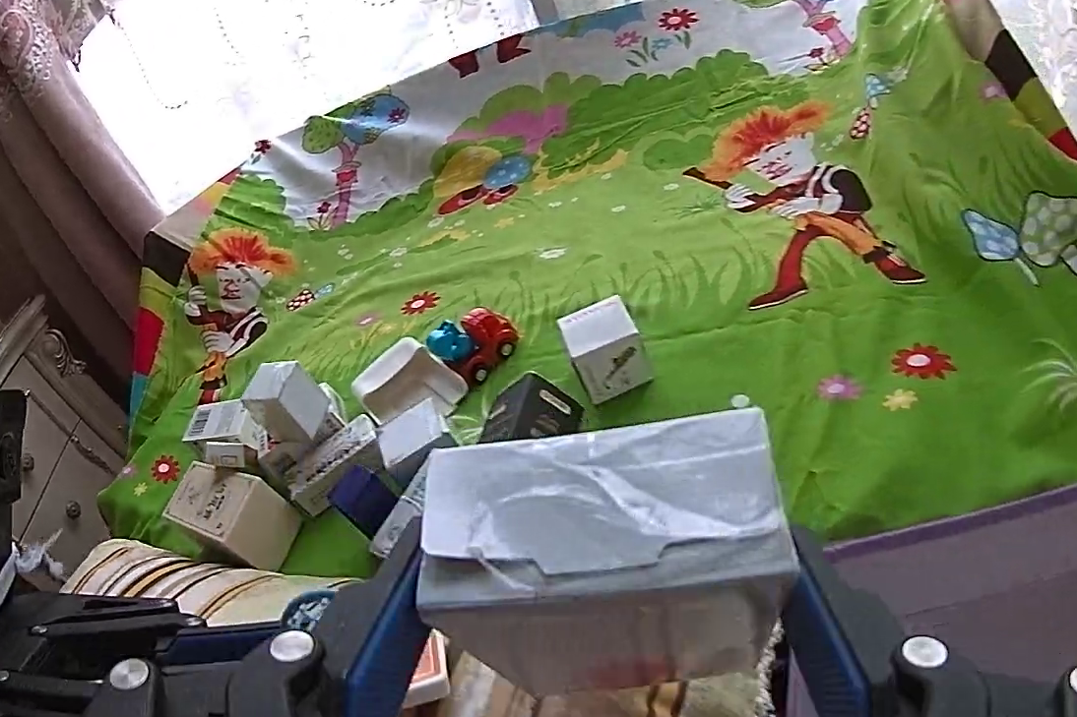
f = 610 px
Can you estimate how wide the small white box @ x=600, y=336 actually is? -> Around 4.1 centimetres across.
